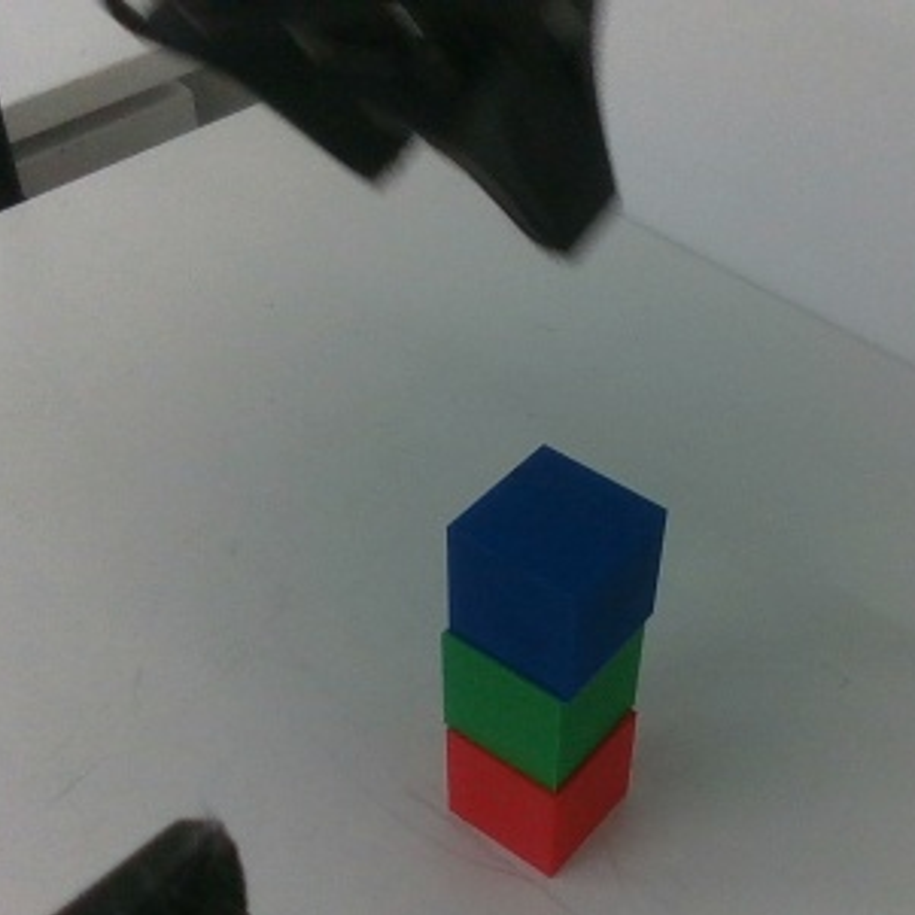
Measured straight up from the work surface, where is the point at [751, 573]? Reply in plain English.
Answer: The point at [751, 573] is 0.0 inches above the work surface.
